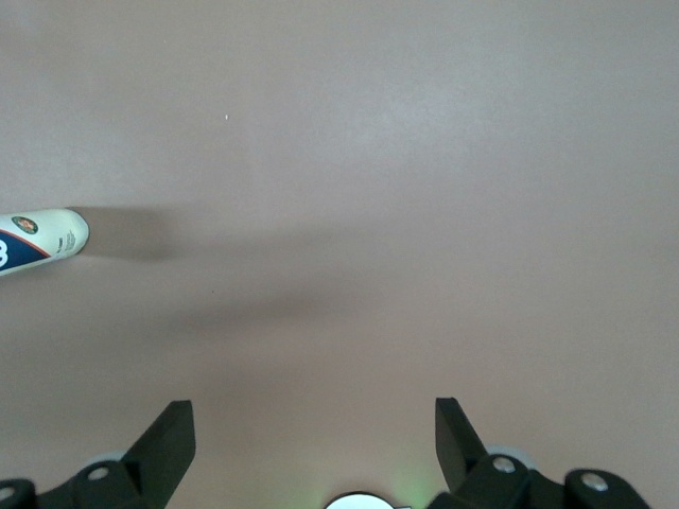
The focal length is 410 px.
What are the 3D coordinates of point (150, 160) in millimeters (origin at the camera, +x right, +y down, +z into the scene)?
(-279, -139, 594)

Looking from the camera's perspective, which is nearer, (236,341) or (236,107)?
(236,107)

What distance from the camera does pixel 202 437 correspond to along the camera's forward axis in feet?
2.254

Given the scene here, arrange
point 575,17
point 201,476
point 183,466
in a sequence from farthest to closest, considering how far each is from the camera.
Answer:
point 201,476
point 575,17
point 183,466

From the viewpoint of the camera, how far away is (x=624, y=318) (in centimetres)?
63.6

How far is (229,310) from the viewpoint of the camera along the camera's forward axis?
2.098 feet

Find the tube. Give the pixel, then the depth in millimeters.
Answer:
[44, 243], 511 millimeters

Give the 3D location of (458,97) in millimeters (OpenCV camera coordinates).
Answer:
(163, -223, 572)

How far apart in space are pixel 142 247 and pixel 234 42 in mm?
326

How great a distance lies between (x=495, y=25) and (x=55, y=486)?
1.015 meters

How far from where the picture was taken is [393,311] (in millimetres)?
638

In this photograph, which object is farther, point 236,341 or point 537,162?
point 236,341

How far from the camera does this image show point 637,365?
651mm

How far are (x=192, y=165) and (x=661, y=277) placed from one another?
28.52 inches

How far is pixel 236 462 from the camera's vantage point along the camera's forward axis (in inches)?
27.43

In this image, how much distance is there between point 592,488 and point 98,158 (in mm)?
678

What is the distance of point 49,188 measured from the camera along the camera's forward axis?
0.603 m

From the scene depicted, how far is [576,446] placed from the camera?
0.683m
